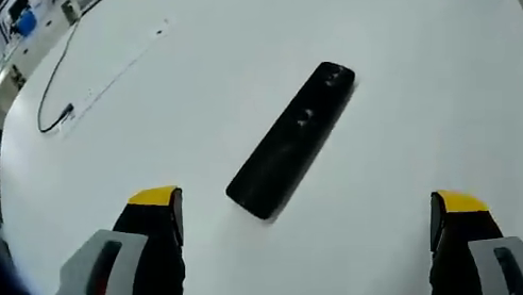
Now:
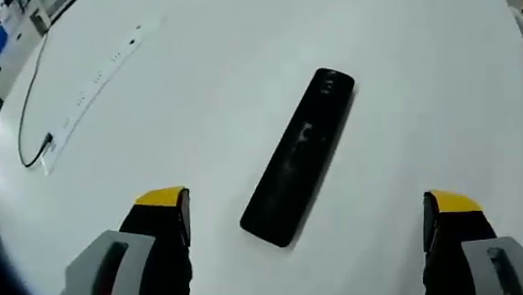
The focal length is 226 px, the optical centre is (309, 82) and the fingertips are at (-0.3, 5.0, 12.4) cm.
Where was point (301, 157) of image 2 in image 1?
[294, 138]
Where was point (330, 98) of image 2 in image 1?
[332, 89]
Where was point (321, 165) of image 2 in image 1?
[312, 147]
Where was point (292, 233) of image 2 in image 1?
[275, 207]
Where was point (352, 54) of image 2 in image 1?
[360, 53]
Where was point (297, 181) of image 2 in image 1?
[286, 159]
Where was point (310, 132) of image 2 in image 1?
[309, 117]
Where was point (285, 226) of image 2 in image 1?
[268, 199]
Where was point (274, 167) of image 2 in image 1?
[265, 146]
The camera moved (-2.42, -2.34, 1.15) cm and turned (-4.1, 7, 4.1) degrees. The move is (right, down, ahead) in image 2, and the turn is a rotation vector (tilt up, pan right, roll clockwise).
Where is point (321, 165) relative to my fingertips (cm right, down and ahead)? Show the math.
In image 1: (312, 147)
Lens distortion: too large to triangulate
Depth ≈ 16.3 cm
Right of the camera ≈ 0.9 cm
Down from the camera ≈ 6.3 cm
Offset = (right, down, depth) − fingertips = (0.9, 6.3, 16.3) − (-0.3, 5.0, 12.4) = (1.2, 1.3, 3.9) cm
Is that point where the fingertips would close? no
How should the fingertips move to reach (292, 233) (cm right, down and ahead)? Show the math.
In image 1: (275, 207)
Lens distortion: too large to triangulate
Depth ≈ 13.0 cm
Right of the camera ≈ -1.2 cm
Down from the camera ≈ 10.4 cm
Offset = (right, down, depth) − fingertips = (-1.2, 10.4, 13.0) − (-0.3, 5.0, 12.4) = (-0.9, 5.4, 0.6) cm
Is that point where the fingertips would close? no
